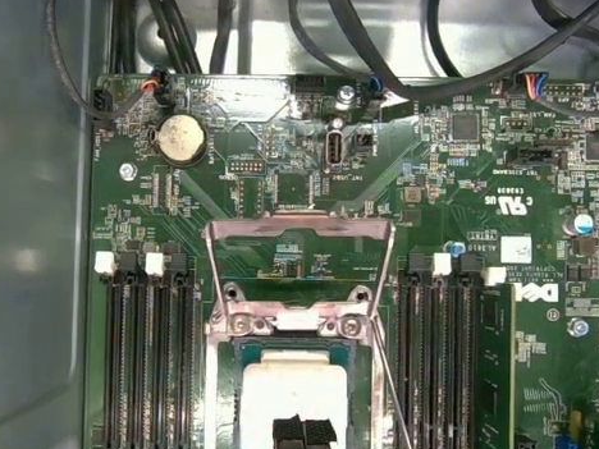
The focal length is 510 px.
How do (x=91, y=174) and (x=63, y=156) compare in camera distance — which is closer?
(x=63, y=156)

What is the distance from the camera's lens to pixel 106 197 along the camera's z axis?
0.220 meters

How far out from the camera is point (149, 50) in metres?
0.242

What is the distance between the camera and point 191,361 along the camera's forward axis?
8.41 inches

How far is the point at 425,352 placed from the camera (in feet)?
0.708

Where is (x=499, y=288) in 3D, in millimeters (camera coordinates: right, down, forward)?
(77, 25, 198)

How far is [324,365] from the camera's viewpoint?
20.9cm

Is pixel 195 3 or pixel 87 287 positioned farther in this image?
pixel 195 3

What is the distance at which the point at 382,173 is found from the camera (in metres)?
0.224

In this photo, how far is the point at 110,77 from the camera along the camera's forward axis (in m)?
0.225

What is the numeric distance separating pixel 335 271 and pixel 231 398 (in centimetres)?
7.1

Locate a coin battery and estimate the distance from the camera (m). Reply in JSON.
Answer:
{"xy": [182, 137], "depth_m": 0.217}

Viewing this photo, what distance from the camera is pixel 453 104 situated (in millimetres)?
228

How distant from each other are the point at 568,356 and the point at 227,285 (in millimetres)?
150

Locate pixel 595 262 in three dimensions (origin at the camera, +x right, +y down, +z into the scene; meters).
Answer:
(0.127, 0.017, 0.222)

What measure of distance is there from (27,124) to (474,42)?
197mm

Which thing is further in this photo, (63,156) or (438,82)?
(438,82)

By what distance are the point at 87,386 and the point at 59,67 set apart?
13.2 cm
